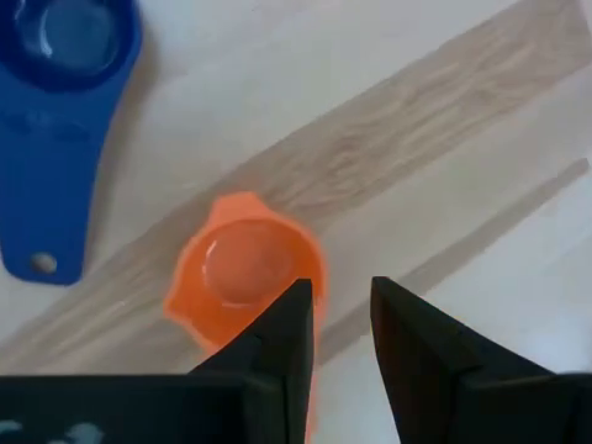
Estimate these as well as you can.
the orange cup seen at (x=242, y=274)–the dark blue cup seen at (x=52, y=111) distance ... 96 millimeters.
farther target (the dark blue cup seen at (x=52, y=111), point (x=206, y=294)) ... Point (x=206, y=294).
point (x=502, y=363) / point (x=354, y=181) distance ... 140 millimeters.
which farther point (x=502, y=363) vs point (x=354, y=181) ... Point (x=354, y=181).
